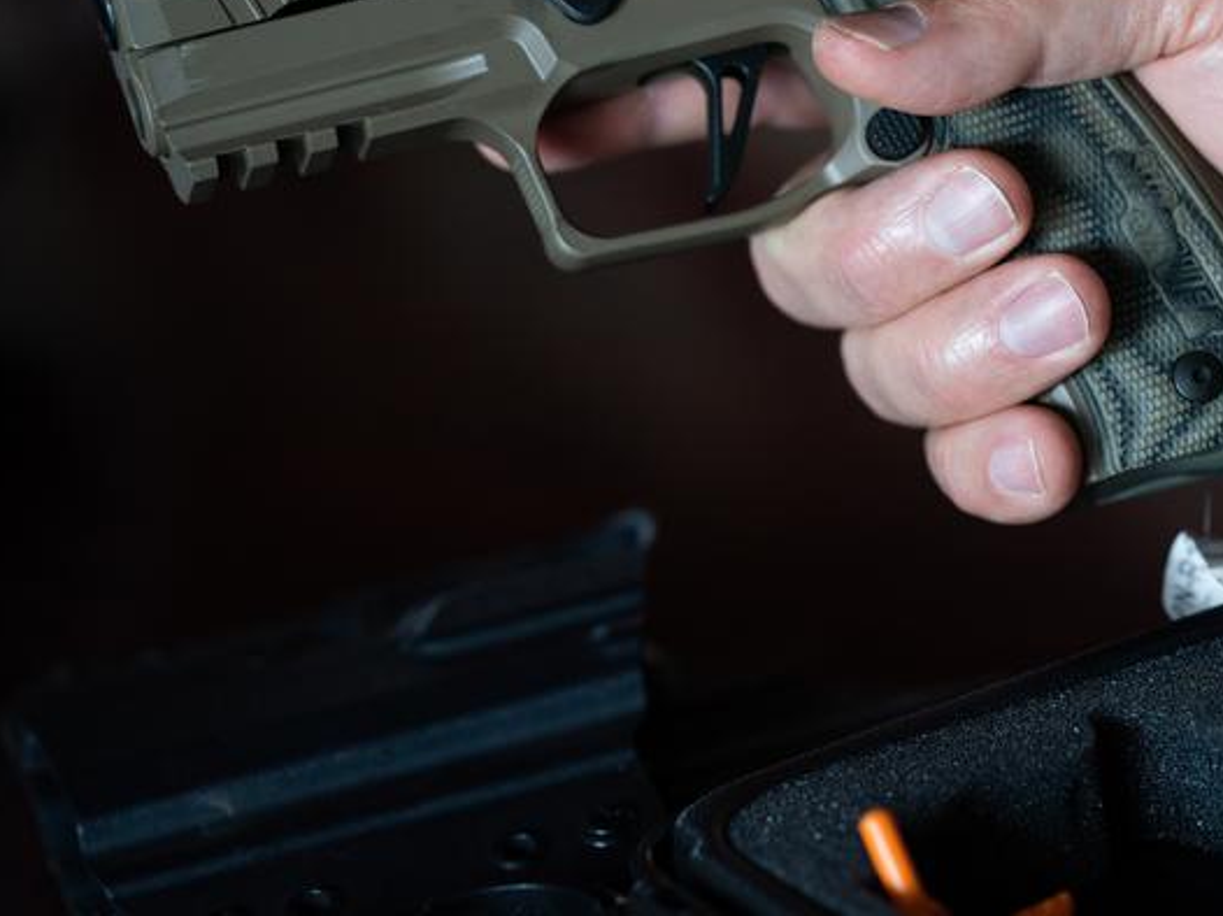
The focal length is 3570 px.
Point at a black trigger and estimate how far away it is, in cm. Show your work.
Location: (717, 112)
Opposite edges: (712, 210), (738, 49)
Apparent size = √((738 - 712)² + (210 - 49)²) = 163 px
Actual size ≈ 2.6 cm
Depth = focal length × actual size / apparent size = 3570 × 2.6 / 163 = 56.9 cm
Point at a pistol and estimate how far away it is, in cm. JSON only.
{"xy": [721, 8], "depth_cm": 56.6}
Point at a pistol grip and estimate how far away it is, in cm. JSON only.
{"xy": [1163, 291], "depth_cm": 58.5}
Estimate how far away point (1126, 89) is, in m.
0.588
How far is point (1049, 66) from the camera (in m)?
0.576
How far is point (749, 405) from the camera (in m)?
0.708
